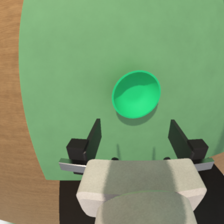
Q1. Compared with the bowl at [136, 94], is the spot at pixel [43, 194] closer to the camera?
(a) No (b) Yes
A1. (a) No

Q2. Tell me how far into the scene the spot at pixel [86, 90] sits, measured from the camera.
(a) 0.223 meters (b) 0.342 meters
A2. (a) 0.223 meters

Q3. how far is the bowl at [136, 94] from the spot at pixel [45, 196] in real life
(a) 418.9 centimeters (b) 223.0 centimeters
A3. (b) 223.0 centimeters

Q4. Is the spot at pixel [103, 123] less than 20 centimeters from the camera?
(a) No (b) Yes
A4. (a) No

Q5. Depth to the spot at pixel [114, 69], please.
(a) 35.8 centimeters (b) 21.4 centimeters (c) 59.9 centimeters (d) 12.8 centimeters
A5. (b) 21.4 centimeters

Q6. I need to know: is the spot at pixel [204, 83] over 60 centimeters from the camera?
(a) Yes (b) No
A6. (b) No

